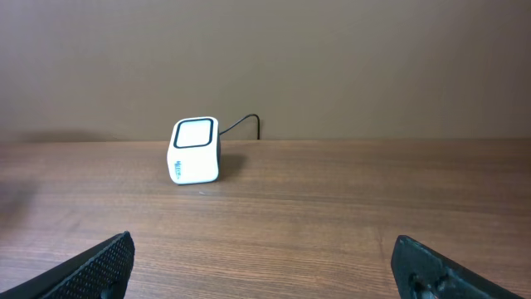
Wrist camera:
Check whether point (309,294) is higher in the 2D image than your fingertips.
No.
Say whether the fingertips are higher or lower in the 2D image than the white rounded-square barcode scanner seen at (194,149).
The fingertips are lower in the 2D image.
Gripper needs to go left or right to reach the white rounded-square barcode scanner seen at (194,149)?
The answer is left.
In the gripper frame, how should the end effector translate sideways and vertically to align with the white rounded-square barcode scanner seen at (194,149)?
It's 12.5 cm to the left and 13.1 cm down in the gripper's frame.
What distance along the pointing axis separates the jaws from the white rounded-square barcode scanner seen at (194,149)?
Around 36.5 cm to go.
